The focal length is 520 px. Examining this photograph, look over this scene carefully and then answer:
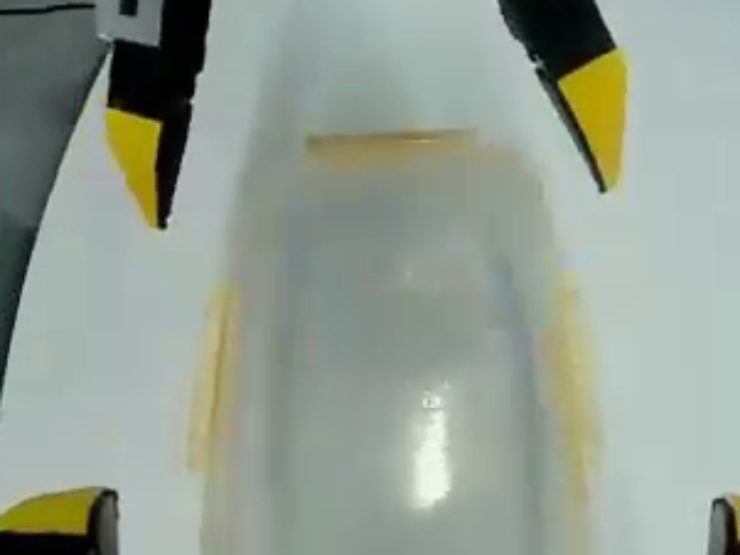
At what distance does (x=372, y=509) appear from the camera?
0.195 m

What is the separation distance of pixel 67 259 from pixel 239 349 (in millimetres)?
132

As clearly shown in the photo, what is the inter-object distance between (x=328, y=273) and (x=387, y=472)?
0.097 metres

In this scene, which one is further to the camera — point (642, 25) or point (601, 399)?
point (642, 25)

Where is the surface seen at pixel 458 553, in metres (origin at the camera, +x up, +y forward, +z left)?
(-0.110, 0.182, -0.033)

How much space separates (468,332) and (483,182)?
0.083 meters

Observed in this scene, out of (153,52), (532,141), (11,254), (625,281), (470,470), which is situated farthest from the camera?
(11,254)

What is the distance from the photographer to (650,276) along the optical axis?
8.87 inches

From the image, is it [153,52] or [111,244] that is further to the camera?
[111,244]

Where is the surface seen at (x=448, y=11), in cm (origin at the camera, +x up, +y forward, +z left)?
(19.2, 33.4, -5.5)

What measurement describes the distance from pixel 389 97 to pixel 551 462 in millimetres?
221

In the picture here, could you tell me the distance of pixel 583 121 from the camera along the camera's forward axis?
0.133 metres

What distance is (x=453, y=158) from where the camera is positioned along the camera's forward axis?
270mm

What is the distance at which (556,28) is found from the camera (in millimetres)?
117

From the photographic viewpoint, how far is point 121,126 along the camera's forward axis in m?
0.144

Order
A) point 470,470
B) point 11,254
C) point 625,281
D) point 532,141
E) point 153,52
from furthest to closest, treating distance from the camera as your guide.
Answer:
point 11,254, point 532,141, point 625,281, point 470,470, point 153,52

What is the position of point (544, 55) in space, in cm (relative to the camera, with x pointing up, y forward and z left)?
(5.8, 12.2, -4.6)

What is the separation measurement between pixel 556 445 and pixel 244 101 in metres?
0.267

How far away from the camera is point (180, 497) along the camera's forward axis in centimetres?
20.4

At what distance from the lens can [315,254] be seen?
253 mm

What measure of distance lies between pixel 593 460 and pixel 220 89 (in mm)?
308

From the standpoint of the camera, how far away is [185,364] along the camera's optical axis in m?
0.233

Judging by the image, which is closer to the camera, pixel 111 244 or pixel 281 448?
pixel 281 448
